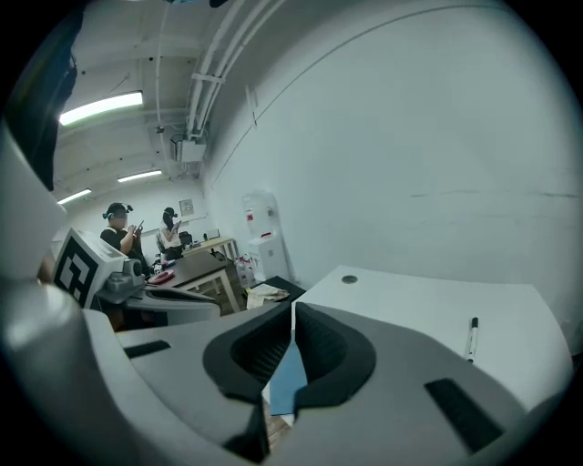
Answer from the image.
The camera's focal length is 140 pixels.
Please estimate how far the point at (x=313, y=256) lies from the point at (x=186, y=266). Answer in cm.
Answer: 129.4 cm
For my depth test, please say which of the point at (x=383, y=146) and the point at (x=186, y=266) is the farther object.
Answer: the point at (x=186, y=266)
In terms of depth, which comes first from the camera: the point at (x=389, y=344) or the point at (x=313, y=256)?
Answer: the point at (x=389, y=344)
